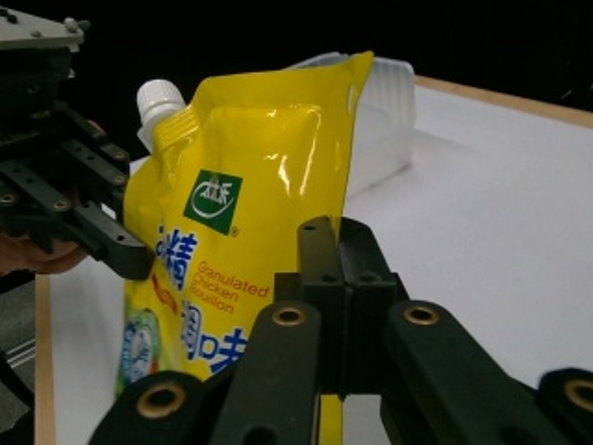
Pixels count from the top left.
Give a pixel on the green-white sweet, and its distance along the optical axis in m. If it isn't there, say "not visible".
not visible

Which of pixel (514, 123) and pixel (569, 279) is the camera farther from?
Pixel (514, 123) is the farther one.

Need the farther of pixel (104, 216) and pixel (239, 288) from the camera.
Probably pixel (104, 216).

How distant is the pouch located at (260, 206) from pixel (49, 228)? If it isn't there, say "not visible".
Looks like 0.112 metres.

